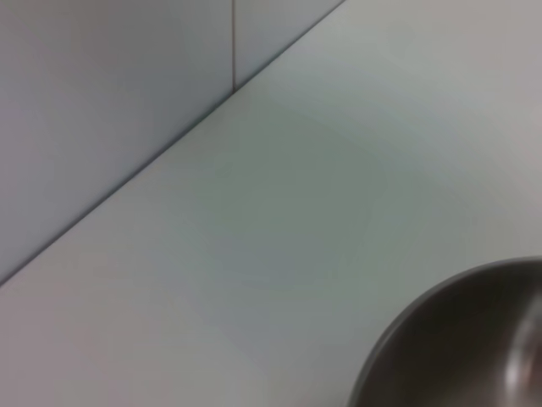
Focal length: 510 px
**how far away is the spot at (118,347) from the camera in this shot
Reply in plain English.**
31.4 cm from the camera.

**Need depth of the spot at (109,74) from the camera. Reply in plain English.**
It's about 32.3 cm away.

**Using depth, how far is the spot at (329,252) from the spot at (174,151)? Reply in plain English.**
Around 14.8 cm, point to point.

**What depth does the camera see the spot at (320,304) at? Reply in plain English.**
Approximately 33.3 cm.

